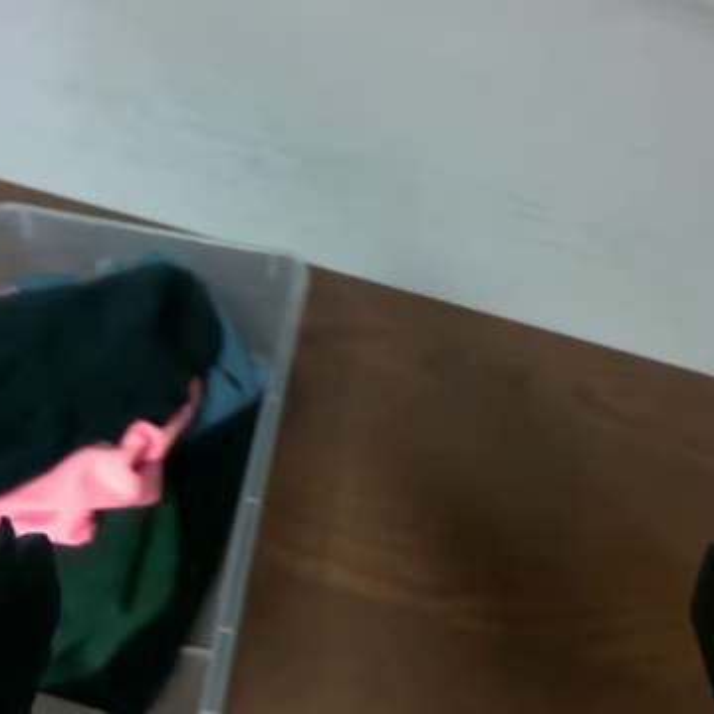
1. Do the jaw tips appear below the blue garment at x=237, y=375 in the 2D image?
Yes
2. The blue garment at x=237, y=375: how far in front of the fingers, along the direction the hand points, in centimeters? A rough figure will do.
38 cm
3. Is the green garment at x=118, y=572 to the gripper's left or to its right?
Left
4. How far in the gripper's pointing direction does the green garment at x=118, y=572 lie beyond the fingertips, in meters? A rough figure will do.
0.23 m
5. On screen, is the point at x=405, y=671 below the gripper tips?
Yes
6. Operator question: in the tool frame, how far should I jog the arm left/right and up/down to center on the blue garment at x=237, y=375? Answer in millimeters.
112 mm left, 156 mm down
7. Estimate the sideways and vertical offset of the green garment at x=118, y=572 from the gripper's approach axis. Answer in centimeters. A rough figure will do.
16 cm left, 21 cm down
